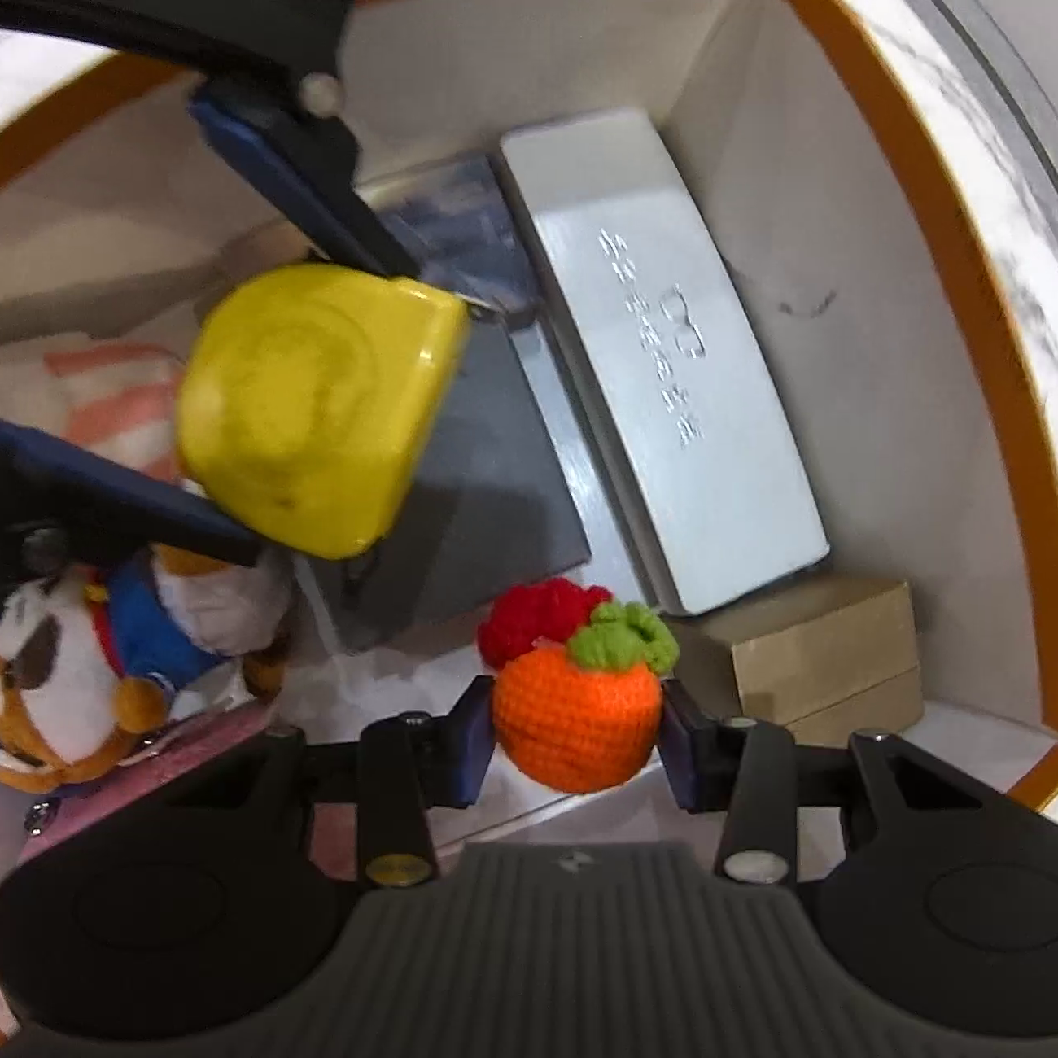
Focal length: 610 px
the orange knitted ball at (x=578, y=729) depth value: 11.4 cm
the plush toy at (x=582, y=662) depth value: 11.8 cm
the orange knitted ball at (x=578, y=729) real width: 3.4 cm
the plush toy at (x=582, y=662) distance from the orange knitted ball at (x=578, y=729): 1.3 cm
